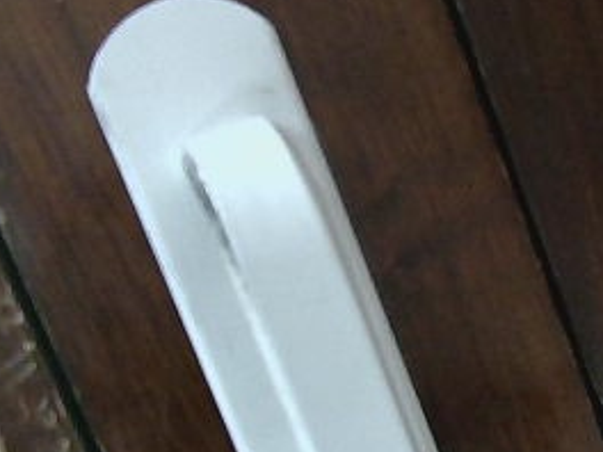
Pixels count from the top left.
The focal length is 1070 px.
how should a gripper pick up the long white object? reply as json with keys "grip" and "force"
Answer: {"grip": "close the fingers across its narrow width", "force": "gentle but firm"}
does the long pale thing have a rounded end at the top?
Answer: yes, it does
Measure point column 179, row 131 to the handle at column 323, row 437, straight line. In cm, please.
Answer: 5.4 cm
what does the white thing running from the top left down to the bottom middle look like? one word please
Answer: handle
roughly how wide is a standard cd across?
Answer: about 12 cm
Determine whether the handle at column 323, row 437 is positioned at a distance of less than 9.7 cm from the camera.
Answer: No
